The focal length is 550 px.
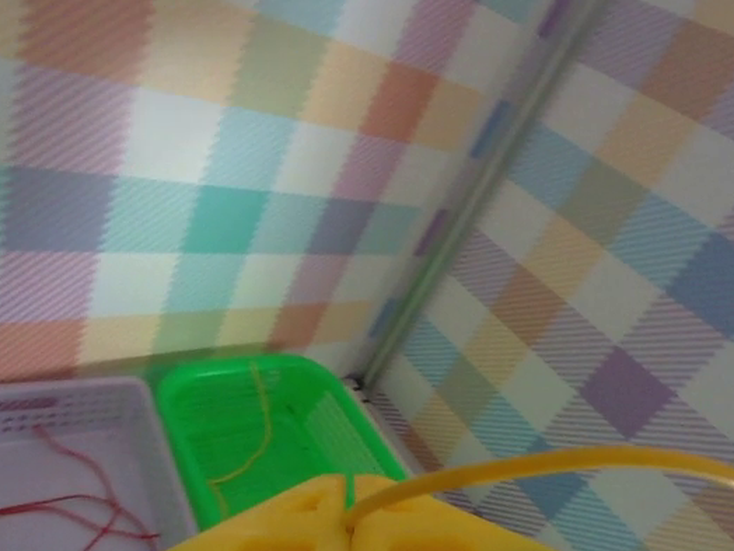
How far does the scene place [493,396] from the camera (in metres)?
0.845

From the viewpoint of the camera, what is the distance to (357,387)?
3.273 ft

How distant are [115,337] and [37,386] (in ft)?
0.316

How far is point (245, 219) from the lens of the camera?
634 mm

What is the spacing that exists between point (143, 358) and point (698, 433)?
0.674m

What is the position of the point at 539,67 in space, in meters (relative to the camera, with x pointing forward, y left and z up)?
(0.756, -0.231, 0.278)

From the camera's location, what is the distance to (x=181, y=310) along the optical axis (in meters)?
0.662

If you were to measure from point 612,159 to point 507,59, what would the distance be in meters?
0.185

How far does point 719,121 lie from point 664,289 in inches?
7.72

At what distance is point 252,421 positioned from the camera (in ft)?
2.545

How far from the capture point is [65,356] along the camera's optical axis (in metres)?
0.602

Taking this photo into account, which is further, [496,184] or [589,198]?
[496,184]

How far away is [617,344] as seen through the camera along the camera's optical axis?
71.2 centimetres

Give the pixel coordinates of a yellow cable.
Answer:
(607, 454)

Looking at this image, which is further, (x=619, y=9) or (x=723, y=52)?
(x=619, y=9)

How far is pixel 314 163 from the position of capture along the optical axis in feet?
2.110

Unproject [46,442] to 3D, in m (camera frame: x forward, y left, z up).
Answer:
(0.616, 0.374, -0.195)

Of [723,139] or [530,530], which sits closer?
[723,139]
